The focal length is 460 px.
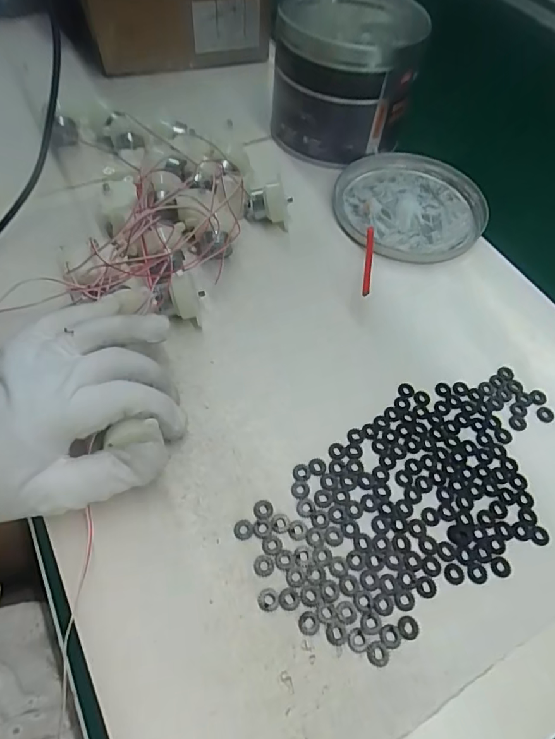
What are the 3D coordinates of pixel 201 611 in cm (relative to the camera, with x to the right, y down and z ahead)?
(-3.8, 12.0, 22.9)

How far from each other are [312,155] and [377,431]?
0.28 m

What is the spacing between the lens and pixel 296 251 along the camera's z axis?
0.38 m

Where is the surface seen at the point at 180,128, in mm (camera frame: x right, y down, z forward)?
(-85, -212, 407)

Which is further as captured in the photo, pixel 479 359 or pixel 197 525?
pixel 479 359

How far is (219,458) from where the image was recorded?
276 millimetres

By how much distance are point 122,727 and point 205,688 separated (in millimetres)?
38

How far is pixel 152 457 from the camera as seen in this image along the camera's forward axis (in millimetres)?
240

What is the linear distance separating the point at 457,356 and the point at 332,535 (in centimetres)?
15.6

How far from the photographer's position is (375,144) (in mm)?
427

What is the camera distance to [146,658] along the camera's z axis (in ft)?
0.72

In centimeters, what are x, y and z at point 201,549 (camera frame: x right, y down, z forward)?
(-4.0, 9.6, 24.6)

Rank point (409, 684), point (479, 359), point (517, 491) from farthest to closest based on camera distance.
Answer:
1. point (479, 359)
2. point (517, 491)
3. point (409, 684)

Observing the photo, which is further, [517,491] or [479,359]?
[479,359]

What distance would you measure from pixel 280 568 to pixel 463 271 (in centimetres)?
26.9

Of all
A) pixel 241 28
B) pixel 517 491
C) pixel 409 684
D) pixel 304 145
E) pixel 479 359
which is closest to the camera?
pixel 409 684

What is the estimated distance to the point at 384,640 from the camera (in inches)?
9.02

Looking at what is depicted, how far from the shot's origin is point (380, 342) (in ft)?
1.10

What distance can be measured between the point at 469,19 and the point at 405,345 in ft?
0.96

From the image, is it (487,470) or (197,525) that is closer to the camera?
(197,525)

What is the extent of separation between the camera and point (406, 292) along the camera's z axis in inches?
13.99

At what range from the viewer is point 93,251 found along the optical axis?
0.31 metres

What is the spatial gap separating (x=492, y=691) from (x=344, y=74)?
0.41 meters
